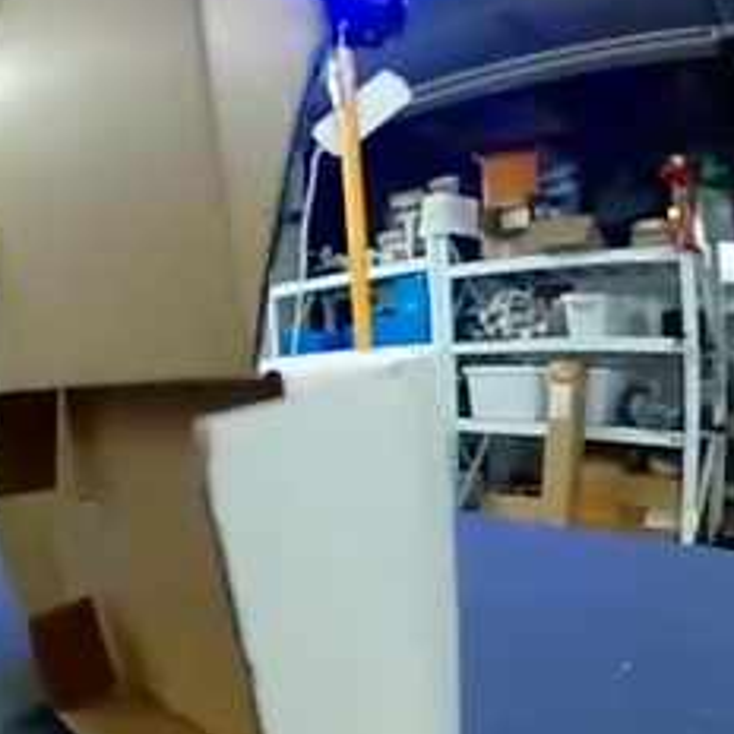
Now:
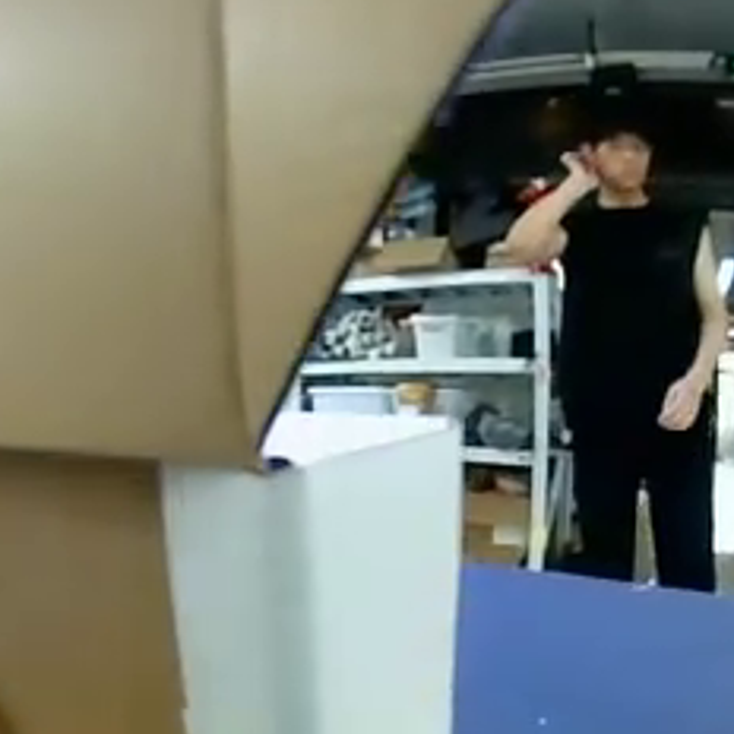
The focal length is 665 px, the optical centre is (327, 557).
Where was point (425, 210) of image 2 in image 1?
[568, 189]
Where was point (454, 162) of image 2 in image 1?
[594, 140]
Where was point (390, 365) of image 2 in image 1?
[543, 344]
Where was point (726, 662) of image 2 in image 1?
out of view
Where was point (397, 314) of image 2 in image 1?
[548, 294]
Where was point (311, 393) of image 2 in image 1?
[466, 373]
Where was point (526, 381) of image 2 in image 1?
[676, 361]
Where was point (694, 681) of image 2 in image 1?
out of view
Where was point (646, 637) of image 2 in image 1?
out of view
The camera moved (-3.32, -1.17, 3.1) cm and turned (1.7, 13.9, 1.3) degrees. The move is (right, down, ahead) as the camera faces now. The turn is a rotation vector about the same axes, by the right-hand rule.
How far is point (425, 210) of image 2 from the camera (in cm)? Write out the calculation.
Match in image 1: (568, 189)
Lens distortion: too large to triangulate
Estimated depth: about 244.4 cm
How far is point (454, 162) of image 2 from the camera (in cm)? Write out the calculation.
Match in image 1: (594, 140)
Lens distortion: too large to triangulate
Estimated depth: about 295.4 cm
